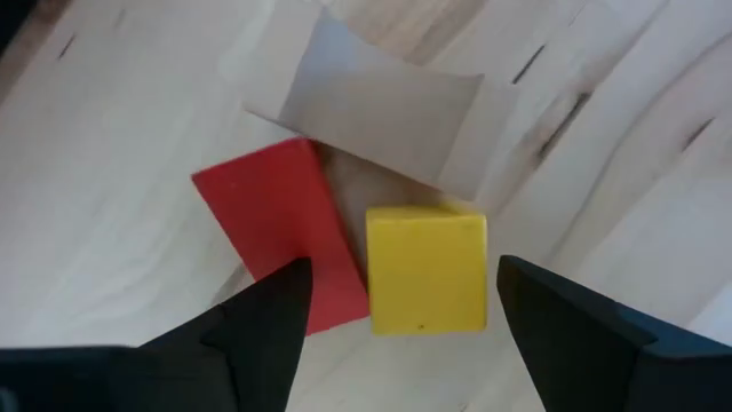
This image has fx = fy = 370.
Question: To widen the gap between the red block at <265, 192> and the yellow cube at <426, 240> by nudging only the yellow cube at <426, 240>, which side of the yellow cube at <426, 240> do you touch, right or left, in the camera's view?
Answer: Left

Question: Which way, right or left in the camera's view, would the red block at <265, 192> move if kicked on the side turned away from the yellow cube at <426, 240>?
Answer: Right

